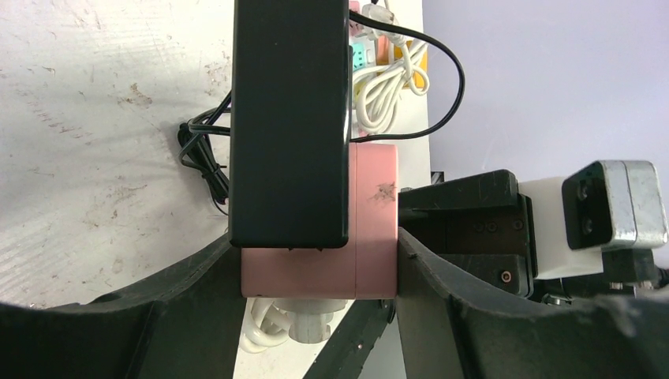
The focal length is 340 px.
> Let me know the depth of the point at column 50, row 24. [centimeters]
17.2
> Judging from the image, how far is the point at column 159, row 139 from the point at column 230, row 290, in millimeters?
155
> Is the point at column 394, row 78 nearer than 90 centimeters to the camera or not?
yep
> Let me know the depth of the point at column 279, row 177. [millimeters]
88
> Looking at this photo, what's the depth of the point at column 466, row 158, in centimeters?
79.7
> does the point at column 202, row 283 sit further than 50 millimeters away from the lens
yep
